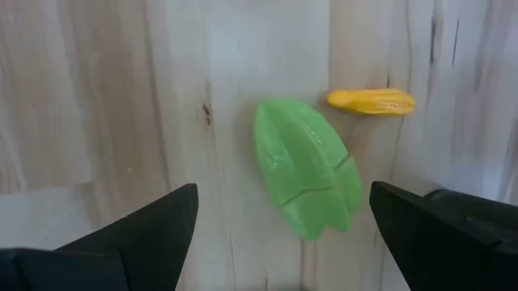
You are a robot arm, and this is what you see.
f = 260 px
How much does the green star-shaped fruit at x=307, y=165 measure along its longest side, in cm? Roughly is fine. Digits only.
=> 7
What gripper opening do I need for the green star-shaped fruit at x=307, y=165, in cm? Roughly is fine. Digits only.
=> 5
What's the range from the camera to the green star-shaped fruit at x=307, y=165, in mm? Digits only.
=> 129
